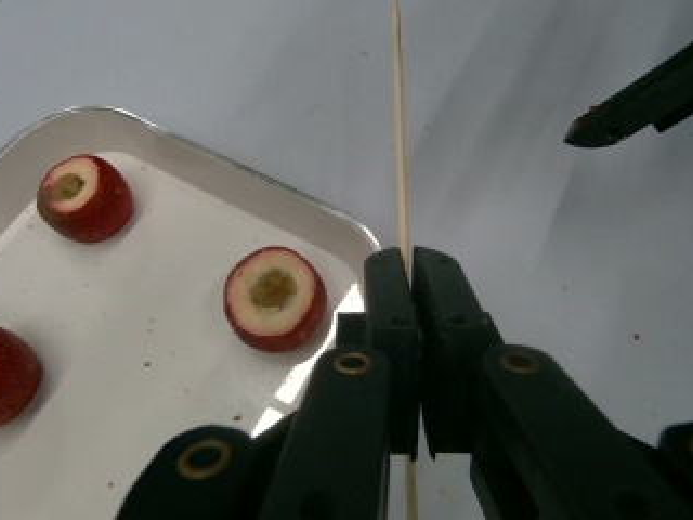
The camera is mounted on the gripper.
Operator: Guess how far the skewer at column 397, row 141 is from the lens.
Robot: 17.7 cm
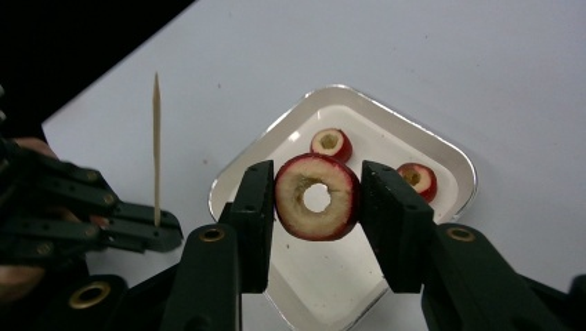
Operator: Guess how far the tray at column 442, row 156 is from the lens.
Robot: 19.8 cm
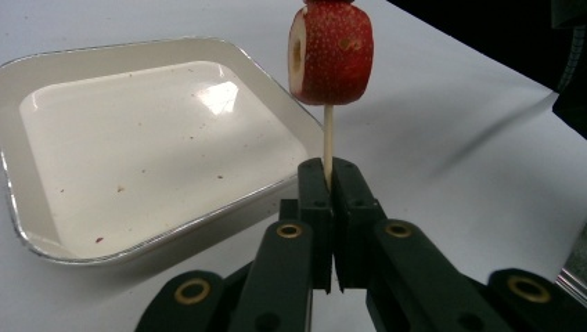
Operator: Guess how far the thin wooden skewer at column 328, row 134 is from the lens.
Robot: 9.1 cm
